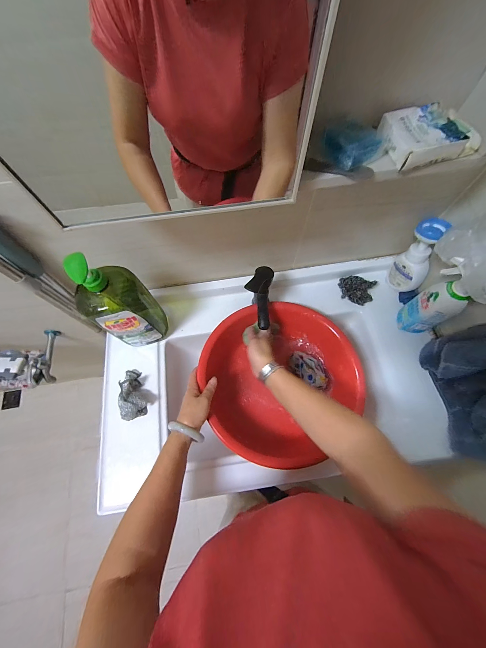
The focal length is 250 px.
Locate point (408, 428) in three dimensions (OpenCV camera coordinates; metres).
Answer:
(0.371, 0.236, 0.552)

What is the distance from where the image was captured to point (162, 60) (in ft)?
1.583

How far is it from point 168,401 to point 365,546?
1.534ft

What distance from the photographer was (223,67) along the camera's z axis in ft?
1.622

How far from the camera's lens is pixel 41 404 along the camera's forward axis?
1.453 meters

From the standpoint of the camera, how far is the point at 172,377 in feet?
2.020

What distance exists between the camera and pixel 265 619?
19.3 centimetres

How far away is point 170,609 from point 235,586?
0.074 metres

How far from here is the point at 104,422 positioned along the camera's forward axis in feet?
1.850

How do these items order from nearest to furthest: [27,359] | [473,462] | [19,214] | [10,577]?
[19,214] < [473,462] < [27,359] < [10,577]

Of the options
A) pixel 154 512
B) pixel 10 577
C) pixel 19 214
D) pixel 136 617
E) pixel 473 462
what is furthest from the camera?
pixel 10 577

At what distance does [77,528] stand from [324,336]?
1750 millimetres

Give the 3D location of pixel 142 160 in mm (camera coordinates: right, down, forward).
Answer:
(-251, -409, 614)

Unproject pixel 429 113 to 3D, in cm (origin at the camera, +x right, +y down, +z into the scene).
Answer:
(23.7, -26.7, 31.2)

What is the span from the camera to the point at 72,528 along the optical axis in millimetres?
1355

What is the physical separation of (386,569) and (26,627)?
209.8 centimetres

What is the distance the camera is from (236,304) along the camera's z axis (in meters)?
0.665

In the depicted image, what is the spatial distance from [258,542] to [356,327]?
1.743 feet

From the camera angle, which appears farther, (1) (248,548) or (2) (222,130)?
(2) (222,130)

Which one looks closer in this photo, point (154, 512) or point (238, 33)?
point (154, 512)

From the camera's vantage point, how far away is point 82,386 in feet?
4.889

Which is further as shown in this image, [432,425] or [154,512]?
[432,425]

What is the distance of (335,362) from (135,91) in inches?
30.06
